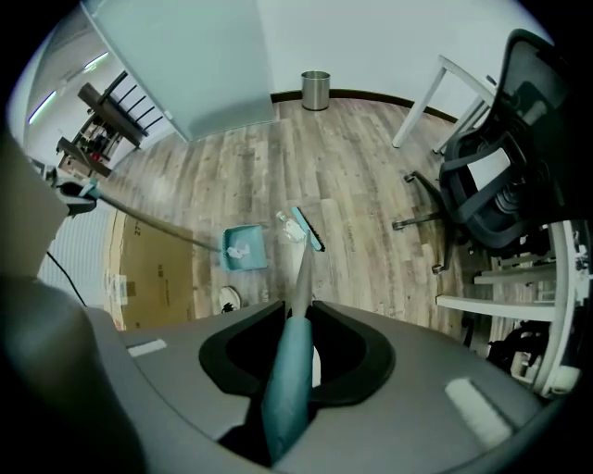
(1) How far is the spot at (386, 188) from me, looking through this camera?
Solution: 77 centimeters
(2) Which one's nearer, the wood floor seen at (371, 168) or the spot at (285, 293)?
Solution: the spot at (285, 293)
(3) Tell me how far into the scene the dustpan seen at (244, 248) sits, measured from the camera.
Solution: 72 centimeters
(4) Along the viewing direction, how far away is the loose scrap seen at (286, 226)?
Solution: 74 centimeters
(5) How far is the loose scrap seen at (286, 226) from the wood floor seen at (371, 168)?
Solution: 67 centimeters
